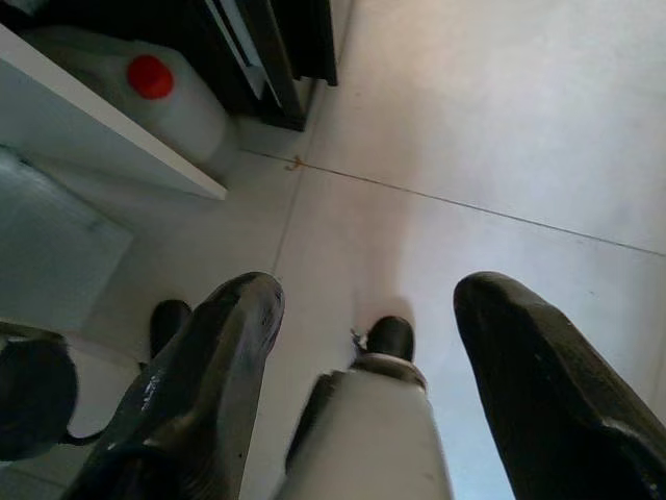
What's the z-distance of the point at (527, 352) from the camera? approximately 7.0 cm
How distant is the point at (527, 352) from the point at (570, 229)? approximately 68.3 cm
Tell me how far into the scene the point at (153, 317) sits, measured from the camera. approximately 69.2 cm
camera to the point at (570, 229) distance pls approximately 65.9 cm
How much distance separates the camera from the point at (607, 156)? approximately 66.6 cm
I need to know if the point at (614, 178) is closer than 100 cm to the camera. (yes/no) yes
